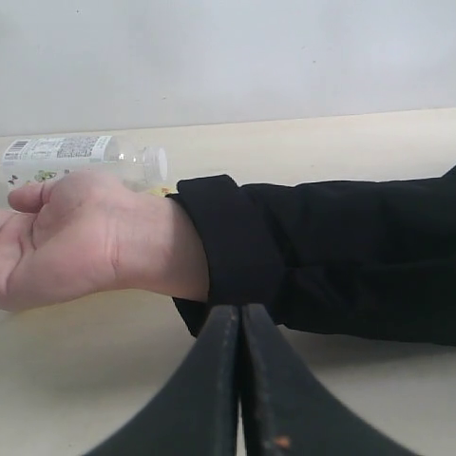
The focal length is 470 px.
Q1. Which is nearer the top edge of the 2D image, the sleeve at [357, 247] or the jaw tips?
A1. the sleeve at [357, 247]

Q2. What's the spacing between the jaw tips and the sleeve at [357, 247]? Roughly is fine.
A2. around 0.18 meters

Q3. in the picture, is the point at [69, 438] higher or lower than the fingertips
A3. lower

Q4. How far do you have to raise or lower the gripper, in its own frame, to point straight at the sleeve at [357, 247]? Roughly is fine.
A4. 0.05 meters down

